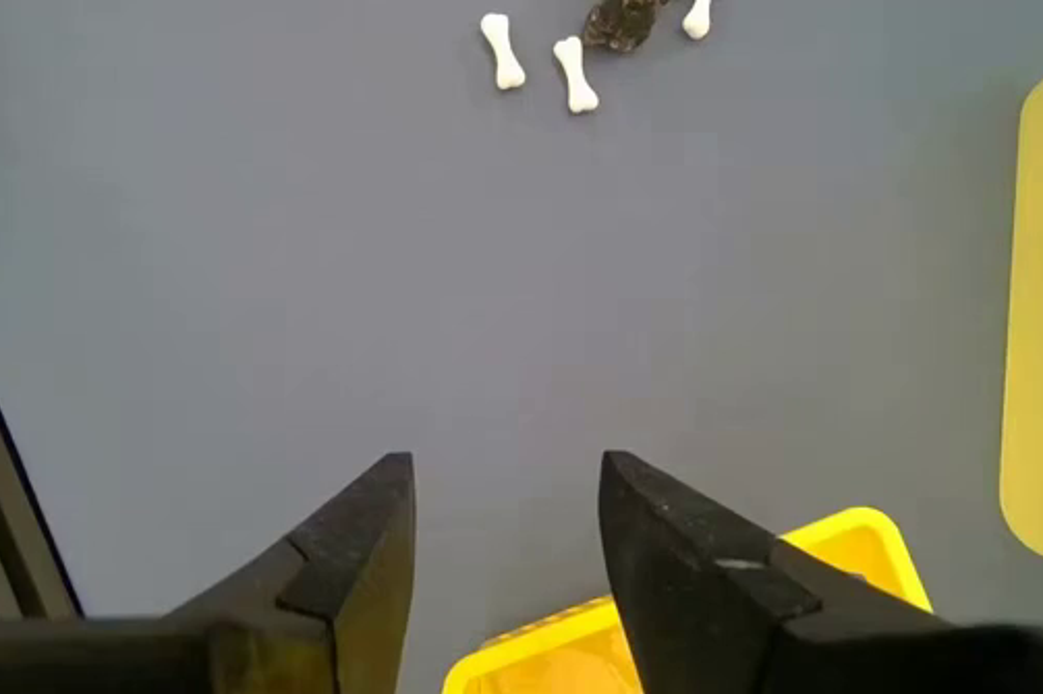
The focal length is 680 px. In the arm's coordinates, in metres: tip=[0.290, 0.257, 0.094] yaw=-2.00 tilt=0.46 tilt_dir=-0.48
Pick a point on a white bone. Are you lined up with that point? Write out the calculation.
White bone: pixel (583, 100)
Spot straight below the gripper: (478, 466)
Gap right in the picture ≈ 0.035 m
Gap up in the picture ≈ 0.118 m
Picture right, in the arm's axes = (cos(yaw), sin(yaw)) = (cos(-2.00), sin(-2.00)) = (-0.416, -0.909)
Picture up, in the arm's axes = (-sin(yaw), cos(yaw)) = (0.909, -0.416)
Move = gap right × picture right + gap up × picture up = 0.035 × (-0.416, -0.909) + 0.118 × (0.909, -0.416) = (0.093, -0.081) m
Target = tip + move = (0.290, 0.257) + (0.093, -0.081) = (0.383, 0.176) m
Length of the move = √(0.093² + (-0.081)²) = 0.123 m
Lined up (within 0.02 m)? 0.123 ≥ 0.02, so no
